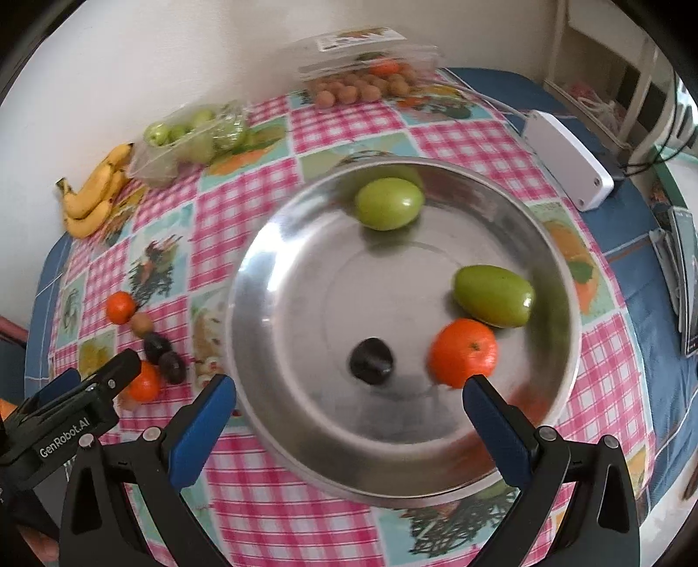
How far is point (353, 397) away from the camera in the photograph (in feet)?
0.535

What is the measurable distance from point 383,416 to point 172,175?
1.207ft

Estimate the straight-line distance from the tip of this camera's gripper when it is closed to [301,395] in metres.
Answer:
0.056

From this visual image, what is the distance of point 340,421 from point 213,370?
0.105 metres

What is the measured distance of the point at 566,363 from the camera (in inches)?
4.57

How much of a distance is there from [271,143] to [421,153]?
0.569 ft

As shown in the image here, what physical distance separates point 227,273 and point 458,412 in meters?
0.208

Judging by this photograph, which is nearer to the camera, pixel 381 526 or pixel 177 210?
pixel 381 526

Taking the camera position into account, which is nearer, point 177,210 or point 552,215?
point 552,215

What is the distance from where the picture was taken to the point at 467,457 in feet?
0.412

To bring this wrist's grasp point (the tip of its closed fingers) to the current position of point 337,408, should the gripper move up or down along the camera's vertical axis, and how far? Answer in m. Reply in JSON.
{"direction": "down", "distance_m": 0.033}

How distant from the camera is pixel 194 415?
7.2cm

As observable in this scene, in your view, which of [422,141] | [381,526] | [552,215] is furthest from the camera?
[422,141]

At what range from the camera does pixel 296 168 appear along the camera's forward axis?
0.242 m

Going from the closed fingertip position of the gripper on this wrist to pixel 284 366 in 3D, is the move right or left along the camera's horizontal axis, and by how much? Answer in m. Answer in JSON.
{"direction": "left", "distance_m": 0.044}

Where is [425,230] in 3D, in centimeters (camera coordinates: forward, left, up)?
(19.5, -6.0, 5.3)

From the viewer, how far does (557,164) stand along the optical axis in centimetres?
18.4

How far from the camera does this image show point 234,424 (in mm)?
167

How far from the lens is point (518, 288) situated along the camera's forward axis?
136mm

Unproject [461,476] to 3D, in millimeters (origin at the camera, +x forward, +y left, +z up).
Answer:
(113, -62, -96)

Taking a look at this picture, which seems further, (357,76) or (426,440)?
(357,76)

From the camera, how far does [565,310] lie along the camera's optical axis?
0.420 feet

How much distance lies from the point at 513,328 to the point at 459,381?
63mm

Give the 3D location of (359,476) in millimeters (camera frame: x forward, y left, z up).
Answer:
(125, -6, -99)

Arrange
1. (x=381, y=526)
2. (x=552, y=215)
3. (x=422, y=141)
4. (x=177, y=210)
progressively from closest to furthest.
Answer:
(x=381, y=526)
(x=552, y=215)
(x=422, y=141)
(x=177, y=210)

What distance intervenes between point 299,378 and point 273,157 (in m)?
0.229

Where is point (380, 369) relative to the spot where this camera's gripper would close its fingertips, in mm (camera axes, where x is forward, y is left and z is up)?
(20, -18, -3)
